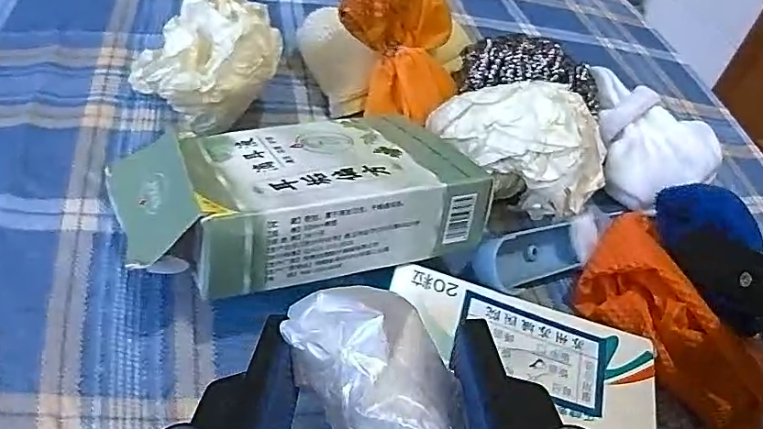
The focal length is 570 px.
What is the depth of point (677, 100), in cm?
34.1
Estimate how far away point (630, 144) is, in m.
0.232
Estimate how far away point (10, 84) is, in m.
0.193
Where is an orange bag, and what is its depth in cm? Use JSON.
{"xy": [632, 289], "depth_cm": 17.8}
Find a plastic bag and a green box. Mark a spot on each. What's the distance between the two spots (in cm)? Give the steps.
Plastic bag: pixel (367, 355), depth ≈ 10.8 cm
Green box: pixel (275, 206), depth ≈ 13.3 cm
Gap in the image plane ≈ 3.6 cm
Depth gap = 13.3 - 10.8 = 2.5 cm
Distance = √(gap in the image plane² + depth gap²) = √(3.6² + 2.5²) = 4.4 cm
